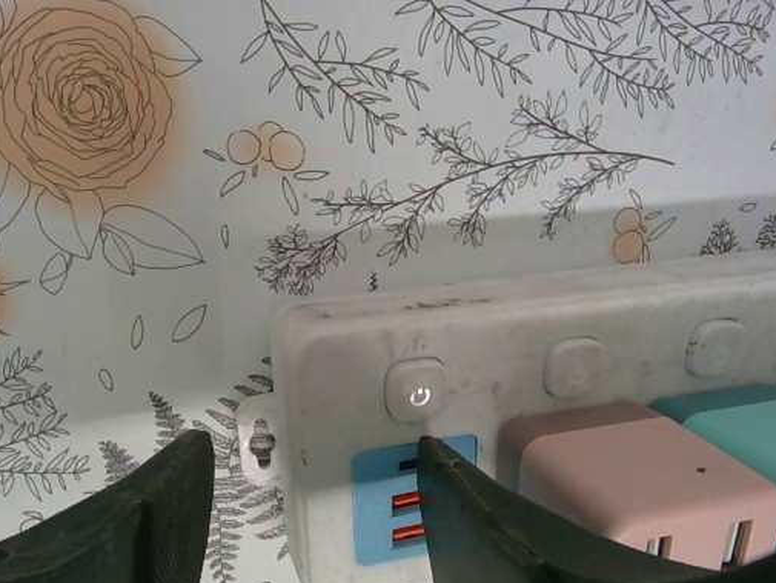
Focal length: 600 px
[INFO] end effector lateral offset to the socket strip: right: 8.4 centimeters
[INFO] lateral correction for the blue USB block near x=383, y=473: right
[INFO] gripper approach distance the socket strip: 2.4 centimeters
